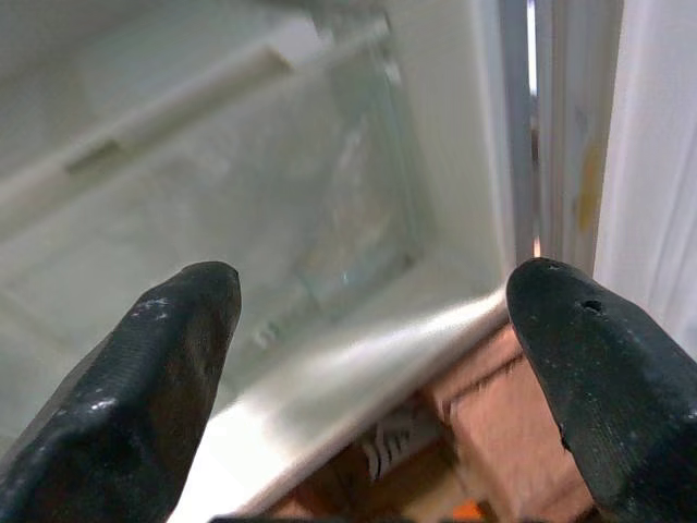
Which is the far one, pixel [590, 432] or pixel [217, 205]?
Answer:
pixel [217, 205]
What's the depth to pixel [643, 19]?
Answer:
15 centimeters
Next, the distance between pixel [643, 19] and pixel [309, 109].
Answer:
18 centimeters
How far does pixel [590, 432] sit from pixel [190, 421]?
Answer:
7 centimeters
